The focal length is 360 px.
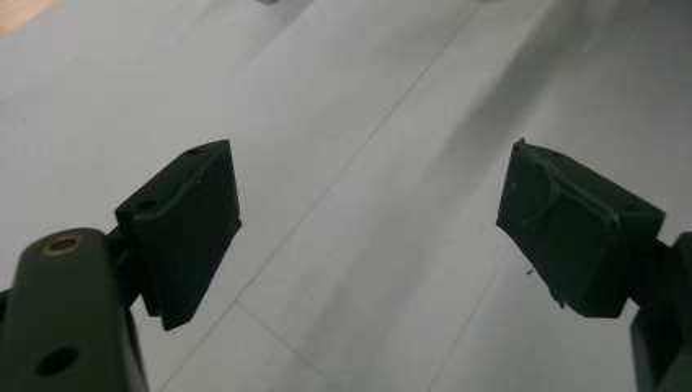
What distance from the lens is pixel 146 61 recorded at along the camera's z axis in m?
0.250

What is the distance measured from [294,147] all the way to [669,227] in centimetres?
19.1

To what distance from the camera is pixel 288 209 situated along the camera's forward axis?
7.42 inches

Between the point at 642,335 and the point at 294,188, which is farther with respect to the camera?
the point at 294,188

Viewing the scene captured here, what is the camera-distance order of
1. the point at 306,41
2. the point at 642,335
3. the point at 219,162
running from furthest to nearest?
the point at 306,41 → the point at 219,162 → the point at 642,335

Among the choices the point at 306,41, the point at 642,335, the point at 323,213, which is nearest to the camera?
the point at 642,335

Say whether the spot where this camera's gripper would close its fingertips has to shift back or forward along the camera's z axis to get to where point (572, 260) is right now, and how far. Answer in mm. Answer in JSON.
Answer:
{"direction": "back", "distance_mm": 29}

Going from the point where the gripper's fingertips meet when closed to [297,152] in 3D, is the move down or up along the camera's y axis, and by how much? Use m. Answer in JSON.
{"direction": "up", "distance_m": 0.020}

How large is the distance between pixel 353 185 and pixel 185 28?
0.186 metres

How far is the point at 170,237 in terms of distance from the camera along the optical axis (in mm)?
72

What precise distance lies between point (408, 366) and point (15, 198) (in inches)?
9.46

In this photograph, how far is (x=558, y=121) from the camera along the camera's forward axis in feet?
0.643

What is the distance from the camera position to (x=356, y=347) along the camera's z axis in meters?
0.155

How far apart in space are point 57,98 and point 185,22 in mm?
103

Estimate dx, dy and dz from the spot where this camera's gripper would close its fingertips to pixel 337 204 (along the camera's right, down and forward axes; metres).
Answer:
(-0.010, 0.009, 0.079)

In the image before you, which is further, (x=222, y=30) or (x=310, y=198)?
(x=222, y=30)

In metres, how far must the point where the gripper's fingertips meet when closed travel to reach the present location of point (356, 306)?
0.078

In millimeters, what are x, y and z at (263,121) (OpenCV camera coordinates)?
(-51, -46, 216)

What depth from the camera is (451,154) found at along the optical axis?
0.194m

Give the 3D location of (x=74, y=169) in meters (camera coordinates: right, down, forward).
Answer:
(-0.166, -0.017, 0.214)

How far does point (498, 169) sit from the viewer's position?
18.7 centimetres

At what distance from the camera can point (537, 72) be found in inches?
8.39

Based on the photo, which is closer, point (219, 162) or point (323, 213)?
point (219, 162)

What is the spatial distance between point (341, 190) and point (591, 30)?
192mm

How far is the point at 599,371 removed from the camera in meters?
0.142

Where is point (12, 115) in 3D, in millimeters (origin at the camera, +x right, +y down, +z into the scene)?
(-226, -55, 238)

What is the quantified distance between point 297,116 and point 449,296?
0.436 feet
